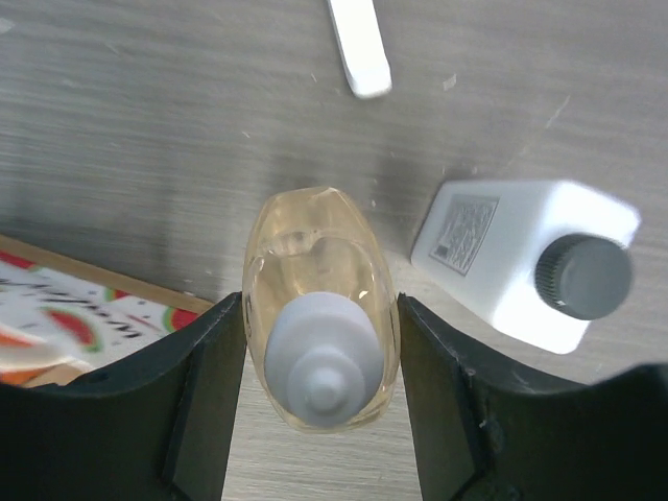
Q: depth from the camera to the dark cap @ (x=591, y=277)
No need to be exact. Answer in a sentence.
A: The depth is 6 inches.
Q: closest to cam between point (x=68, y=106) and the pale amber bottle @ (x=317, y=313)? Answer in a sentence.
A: The pale amber bottle @ (x=317, y=313) is nearer the lens.
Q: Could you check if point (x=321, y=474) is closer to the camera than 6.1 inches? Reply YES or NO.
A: NO.
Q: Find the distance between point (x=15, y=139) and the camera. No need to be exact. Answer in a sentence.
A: Point (x=15, y=139) sits about 12 inches away.
